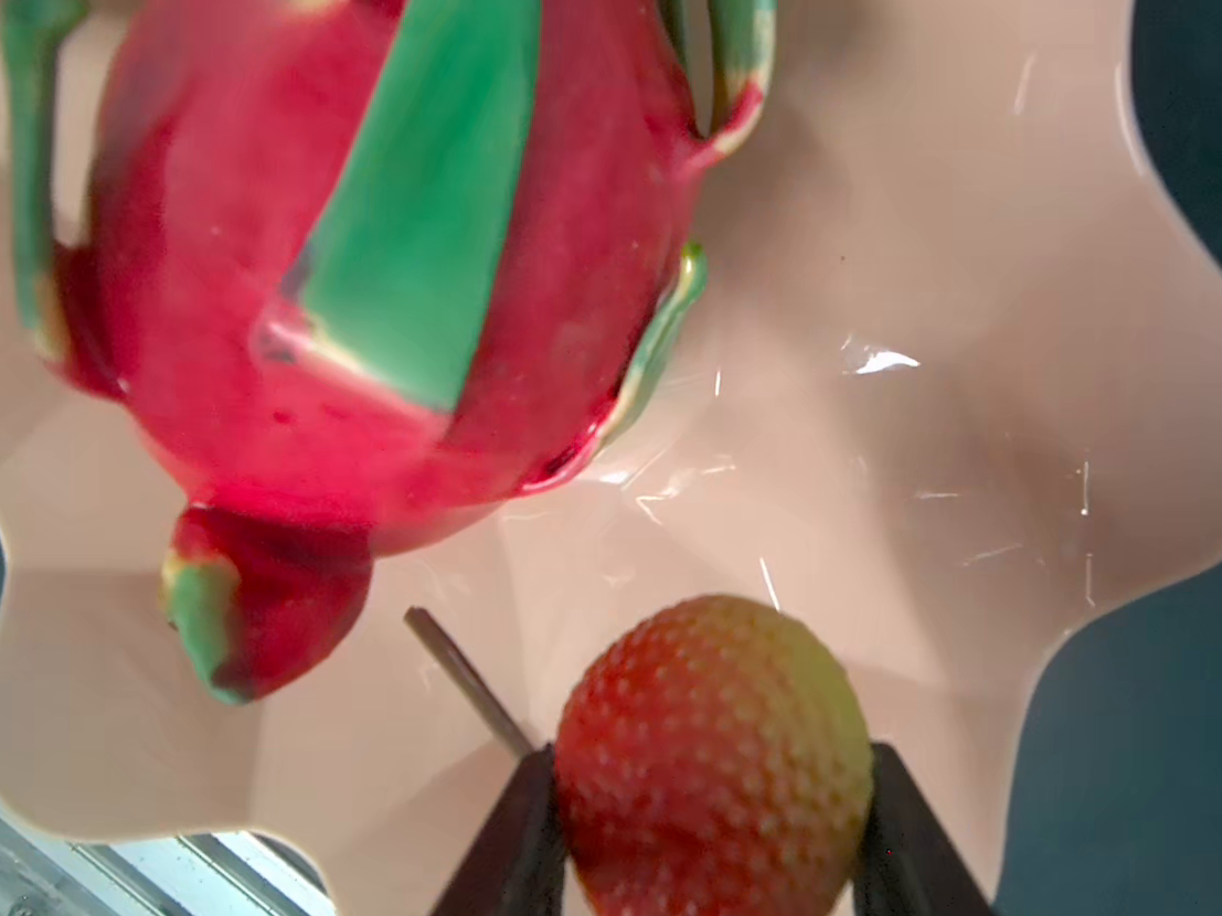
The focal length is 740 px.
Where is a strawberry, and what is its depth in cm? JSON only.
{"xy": [705, 827], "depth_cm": 7.5}
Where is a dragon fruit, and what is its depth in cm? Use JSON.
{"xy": [347, 209], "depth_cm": 8.5}
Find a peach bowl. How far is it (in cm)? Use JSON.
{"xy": [1042, 275], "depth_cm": 13.3}
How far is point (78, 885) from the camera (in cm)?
24.5
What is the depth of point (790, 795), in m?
0.077
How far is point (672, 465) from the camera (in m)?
0.178
